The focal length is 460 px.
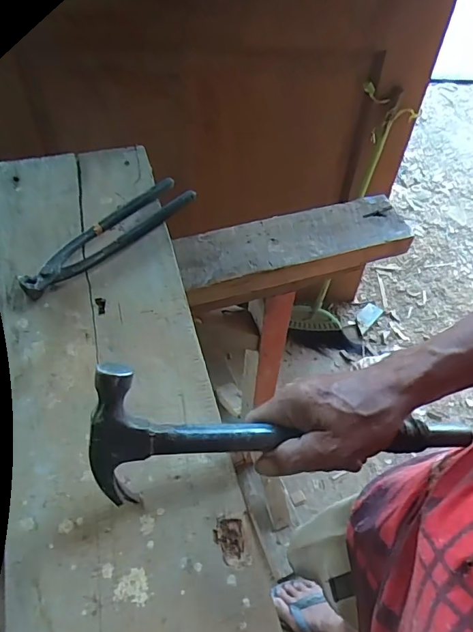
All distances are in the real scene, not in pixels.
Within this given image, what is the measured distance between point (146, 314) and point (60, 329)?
83 millimetres

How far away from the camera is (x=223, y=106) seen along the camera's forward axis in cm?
107.0

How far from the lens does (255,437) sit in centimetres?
35.6

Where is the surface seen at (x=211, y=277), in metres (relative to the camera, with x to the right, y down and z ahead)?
(-0.028, -0.044, 0.522)

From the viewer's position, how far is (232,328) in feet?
2.073

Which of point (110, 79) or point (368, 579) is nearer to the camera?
point (368, 579)

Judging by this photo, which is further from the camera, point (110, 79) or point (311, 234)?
point (110, 79)

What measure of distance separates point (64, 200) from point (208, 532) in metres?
0.406

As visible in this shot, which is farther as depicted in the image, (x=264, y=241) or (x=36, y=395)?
(x=264, y=241)

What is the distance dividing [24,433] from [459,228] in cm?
180.9

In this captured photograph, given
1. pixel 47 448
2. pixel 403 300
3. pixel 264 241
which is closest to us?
pixel 47 448

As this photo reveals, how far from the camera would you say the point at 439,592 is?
28.3 centimetres

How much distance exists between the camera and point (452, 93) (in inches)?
95.07

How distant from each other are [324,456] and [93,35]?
0.994 m

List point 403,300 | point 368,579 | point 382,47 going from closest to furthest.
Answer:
point 368,579
point 382,47
point 403,300

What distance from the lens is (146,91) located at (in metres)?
1.079

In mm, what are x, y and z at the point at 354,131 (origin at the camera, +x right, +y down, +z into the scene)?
(296, -465, 1148)

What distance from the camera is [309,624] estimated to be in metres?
0.997

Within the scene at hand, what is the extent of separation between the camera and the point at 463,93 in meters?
2.439

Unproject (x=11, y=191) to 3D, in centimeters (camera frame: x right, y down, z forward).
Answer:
(-27.3, -15.1, 55.3)

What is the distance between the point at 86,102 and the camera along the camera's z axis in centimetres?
114.6

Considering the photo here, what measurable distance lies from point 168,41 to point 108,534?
0.893m

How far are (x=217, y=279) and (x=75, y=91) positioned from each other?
2.976ft
